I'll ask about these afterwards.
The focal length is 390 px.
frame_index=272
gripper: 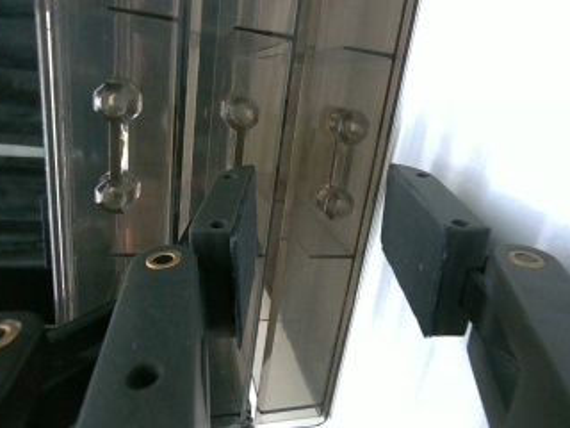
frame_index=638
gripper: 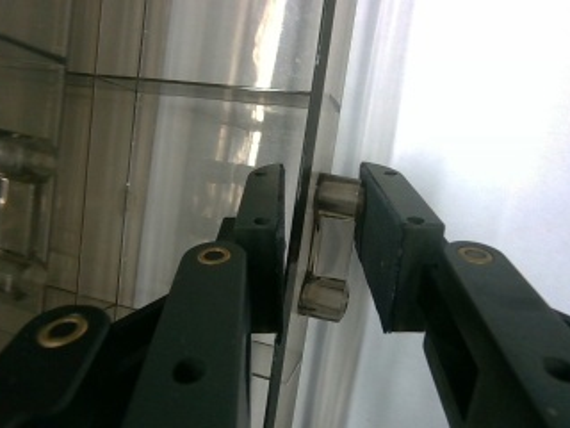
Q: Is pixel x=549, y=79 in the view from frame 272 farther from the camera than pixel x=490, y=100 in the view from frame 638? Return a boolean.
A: false
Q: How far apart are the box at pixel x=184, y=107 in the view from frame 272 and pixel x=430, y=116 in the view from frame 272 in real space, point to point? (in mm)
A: 74 mm
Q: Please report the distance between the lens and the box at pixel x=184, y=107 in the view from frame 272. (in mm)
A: 113 mm
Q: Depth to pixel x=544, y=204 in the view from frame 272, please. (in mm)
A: 79 mm
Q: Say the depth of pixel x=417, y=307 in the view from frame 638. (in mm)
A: 83 mm
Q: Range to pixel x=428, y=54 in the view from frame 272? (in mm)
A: 118 mm
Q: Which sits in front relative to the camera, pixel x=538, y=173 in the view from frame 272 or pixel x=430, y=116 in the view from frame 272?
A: pixel x=538, y=173 in the view from frame 272
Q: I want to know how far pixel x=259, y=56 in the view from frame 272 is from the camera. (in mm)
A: 115 mm
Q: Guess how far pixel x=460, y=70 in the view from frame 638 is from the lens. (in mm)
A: 109 mm
